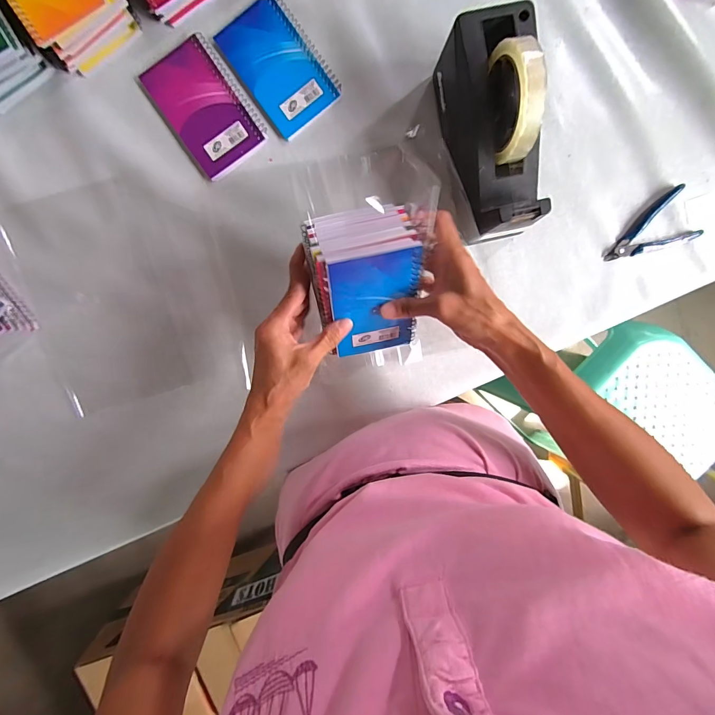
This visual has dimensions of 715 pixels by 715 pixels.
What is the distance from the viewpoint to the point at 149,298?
0.447m

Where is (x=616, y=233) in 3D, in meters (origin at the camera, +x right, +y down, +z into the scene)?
(0.329, -0.157, 0.469)

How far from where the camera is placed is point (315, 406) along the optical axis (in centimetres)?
48.1

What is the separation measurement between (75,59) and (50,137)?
0.086m

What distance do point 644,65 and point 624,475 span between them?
490 mm

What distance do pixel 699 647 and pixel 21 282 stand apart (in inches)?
25.12

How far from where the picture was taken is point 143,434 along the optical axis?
0.483 m

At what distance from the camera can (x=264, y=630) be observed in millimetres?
200

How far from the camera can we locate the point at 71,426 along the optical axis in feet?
1.548

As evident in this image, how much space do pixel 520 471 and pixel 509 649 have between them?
21.6 cm

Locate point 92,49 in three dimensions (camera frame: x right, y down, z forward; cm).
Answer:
(-28.8, -33.5, 40.2)

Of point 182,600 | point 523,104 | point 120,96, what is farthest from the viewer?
point 120,96

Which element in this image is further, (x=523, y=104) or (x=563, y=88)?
(x=563, y=88)

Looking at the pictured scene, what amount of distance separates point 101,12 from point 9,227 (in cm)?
25.2

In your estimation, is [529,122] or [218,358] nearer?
[529,122]

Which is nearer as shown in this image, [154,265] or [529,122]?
[529,122]

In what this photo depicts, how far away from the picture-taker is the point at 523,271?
1.549 feet

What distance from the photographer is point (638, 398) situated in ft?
2.495

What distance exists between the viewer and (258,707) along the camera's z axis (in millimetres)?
165

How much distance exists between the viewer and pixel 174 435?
47.8 cm

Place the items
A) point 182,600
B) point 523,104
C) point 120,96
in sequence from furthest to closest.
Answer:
point 120,96 > point 523,104 > point 182,600

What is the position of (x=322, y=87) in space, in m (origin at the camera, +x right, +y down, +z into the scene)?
(-0.040, -0.314, 0.429)

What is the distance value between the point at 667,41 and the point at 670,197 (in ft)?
0.589
